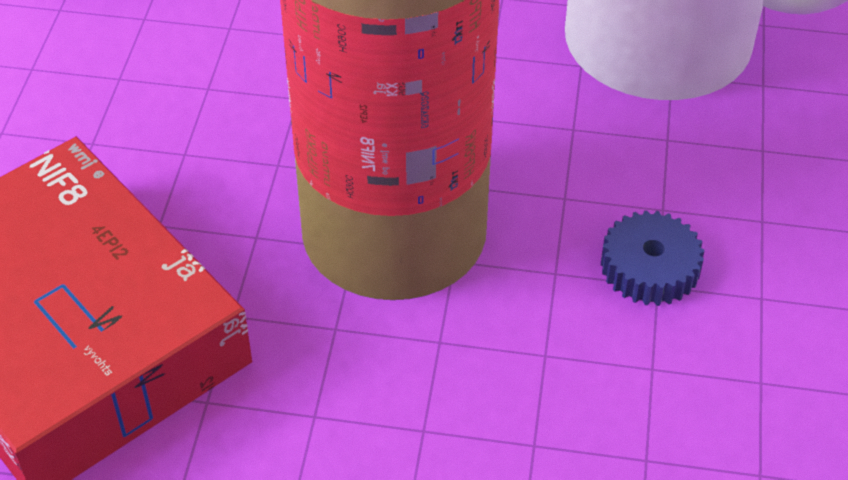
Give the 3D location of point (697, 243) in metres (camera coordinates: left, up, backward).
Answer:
(-0.086, -0.001, -0.463)

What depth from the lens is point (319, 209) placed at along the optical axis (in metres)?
0.441

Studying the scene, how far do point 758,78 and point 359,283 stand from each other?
17.0 centimetres

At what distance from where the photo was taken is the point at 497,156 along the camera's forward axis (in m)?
0.499

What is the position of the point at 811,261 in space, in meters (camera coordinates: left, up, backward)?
(-0.123, -0.007, -0.470)

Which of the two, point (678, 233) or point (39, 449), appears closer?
point (39, 449)

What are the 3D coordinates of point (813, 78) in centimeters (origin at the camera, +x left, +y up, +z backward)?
(-13.8, 5.7, -52.5)

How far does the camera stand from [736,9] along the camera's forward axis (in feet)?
1.616

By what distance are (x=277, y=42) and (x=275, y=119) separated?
0.129ft

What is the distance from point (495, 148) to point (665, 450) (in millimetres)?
128

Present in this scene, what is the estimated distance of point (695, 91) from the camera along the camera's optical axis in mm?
516

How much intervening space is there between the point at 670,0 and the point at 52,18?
0.226m

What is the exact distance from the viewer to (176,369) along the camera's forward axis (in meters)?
0.418

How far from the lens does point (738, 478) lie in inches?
16.48

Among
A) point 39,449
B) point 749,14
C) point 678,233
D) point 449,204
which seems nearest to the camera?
point 39,449

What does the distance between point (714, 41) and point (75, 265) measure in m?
0.224

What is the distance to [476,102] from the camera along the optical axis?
0.411 m

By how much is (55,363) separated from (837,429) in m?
0.224

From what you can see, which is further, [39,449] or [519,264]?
[519,264]

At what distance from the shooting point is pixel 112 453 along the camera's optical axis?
423mm

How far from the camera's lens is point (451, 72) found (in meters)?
0.392

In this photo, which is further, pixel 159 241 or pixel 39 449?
pixel 159 241

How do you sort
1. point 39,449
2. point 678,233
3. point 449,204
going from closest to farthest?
1. point 39,449
2. point 449,204
3. point 678,233
